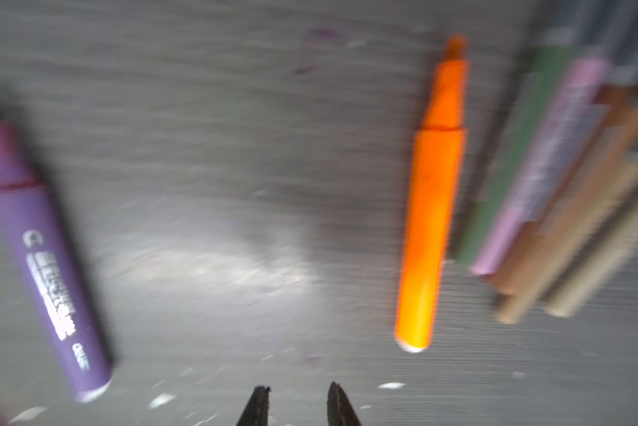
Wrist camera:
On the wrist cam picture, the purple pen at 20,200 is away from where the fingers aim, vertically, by fifty-seven millimetres up.
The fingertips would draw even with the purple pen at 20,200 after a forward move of thirty-four millimetres.
